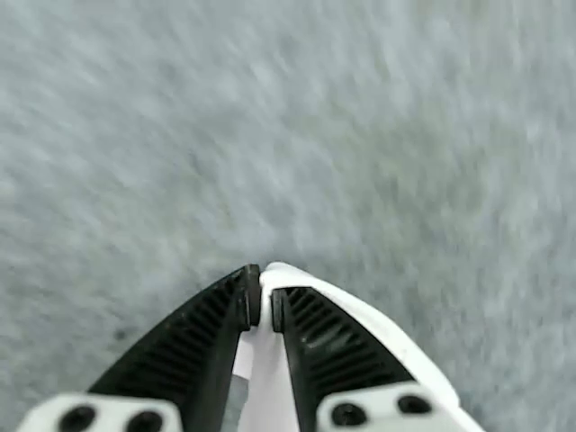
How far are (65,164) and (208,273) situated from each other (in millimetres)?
65

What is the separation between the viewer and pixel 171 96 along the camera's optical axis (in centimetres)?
14.5

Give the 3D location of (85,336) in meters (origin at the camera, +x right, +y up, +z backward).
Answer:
(-0.075, -0.049, -0.162)

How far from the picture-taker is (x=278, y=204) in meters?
0.157

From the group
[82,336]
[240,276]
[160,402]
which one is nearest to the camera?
[160,402]

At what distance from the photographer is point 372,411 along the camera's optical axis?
7.2 cm

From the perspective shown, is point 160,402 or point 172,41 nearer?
point 160,402

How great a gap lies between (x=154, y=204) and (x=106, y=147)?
0.085 ft

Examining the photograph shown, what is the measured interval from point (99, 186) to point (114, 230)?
0.017 meters

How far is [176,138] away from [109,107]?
0.081ft

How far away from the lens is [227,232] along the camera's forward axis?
0.516 feet

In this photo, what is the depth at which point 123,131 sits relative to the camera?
0.145 m

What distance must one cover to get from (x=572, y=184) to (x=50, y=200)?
0.204 m

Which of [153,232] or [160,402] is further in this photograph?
[153,232]

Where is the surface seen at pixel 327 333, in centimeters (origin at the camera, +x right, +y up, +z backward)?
(1.2, -2.9, -9.8)

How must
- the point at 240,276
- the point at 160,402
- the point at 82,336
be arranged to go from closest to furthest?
the point at 160,402
the point at 240,276
the point at 82,336

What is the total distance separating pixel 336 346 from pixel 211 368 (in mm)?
28

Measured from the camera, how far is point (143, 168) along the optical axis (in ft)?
0.487

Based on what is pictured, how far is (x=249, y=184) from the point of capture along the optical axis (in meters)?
0.155

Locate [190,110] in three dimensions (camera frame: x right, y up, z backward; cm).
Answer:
(-3.1, 3.6, -14.7)

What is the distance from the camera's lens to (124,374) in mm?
85

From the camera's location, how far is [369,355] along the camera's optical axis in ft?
0.294
